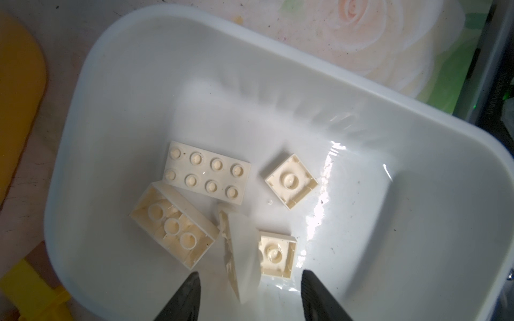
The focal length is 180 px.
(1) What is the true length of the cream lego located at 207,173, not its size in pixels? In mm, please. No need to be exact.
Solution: 63 millimeters.
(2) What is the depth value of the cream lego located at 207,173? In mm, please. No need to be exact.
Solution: 137 millimeters.
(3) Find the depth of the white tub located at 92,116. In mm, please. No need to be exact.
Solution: 98 millimeters.
